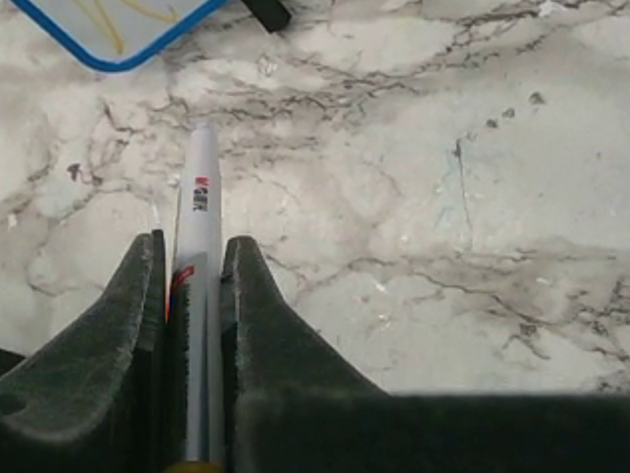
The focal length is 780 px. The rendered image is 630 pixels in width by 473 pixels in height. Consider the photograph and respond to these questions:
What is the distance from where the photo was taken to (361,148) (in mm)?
328

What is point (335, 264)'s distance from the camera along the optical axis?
324 mm

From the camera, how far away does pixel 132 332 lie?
0.097 meters

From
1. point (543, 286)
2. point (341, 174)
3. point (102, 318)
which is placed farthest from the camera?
point (341, 174)

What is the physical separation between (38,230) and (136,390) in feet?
1.090

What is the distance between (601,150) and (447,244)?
0.065 meters

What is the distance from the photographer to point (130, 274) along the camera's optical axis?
121mm

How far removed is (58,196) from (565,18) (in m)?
0.251

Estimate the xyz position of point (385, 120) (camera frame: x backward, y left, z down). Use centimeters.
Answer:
(-32.6, -2.9, -4.8)

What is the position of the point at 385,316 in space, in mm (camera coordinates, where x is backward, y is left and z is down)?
(-313, -27, 30)

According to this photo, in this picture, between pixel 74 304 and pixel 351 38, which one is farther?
pixel 74 304

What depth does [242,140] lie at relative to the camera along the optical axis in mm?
351

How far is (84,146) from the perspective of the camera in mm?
388

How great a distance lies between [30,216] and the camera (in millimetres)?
394

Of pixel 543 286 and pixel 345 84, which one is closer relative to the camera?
pixel 543 286

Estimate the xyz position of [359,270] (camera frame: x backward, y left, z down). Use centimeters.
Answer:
(-32.0, -1.7, 1.3)

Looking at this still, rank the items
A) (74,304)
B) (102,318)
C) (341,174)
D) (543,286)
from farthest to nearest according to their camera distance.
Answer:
(74,304)
(341,174)
(543,286)
(102,318)

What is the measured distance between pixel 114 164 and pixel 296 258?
11.1cm

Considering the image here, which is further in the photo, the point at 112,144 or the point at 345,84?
the point at 112,144

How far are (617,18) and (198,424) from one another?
0.843 feet

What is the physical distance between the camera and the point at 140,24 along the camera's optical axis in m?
0.345

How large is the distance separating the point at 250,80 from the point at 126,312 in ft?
0.867

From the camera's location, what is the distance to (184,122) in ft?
1.201
